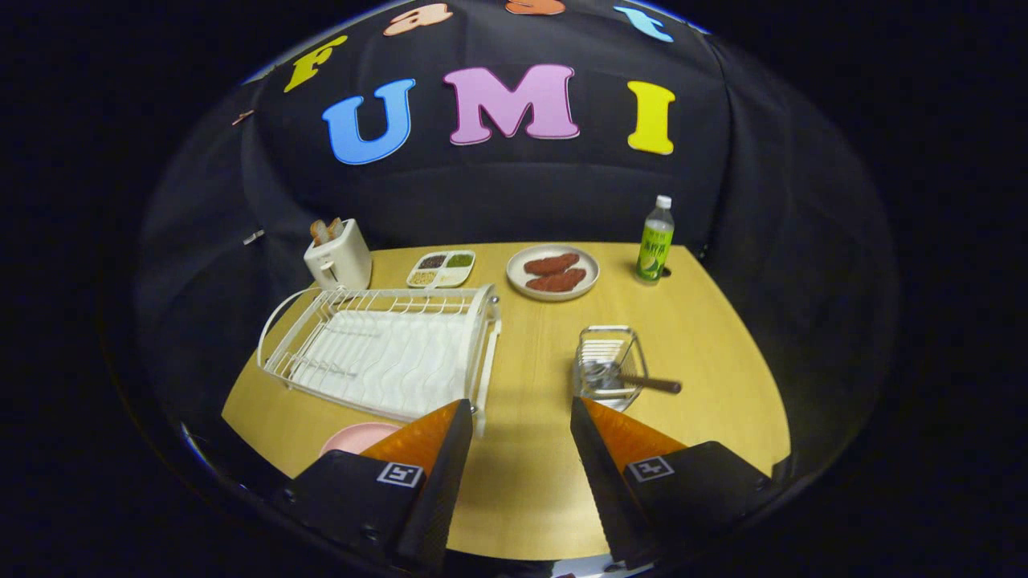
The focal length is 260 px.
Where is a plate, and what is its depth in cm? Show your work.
Position in the image: (540, 251)
Edge pixels: (507, 272), (598, 272)
Apparent span = 598 - 507 = 91 px
Actual span: about 20.2 cm
Depth = focal length * actual span / apparent span = 260 * 20.2 / 91 = 57.7 cm
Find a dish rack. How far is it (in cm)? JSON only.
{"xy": [383, 350], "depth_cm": 40.6}
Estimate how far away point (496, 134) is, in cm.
56.6
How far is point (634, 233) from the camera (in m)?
0.777
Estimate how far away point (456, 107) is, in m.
0.501
